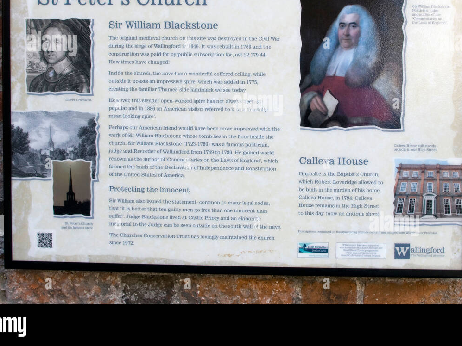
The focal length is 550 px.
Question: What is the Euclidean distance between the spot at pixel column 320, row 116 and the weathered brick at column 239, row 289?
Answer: 14.4 inches.

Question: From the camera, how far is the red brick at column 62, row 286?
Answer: 41.9 inches.

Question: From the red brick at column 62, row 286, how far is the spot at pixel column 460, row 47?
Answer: 34.5 inches.

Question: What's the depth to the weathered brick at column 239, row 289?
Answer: 41.4 inches.

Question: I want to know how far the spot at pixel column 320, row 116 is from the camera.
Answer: 39.8 inches.

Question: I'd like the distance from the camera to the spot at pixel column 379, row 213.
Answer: 39.9 inches.

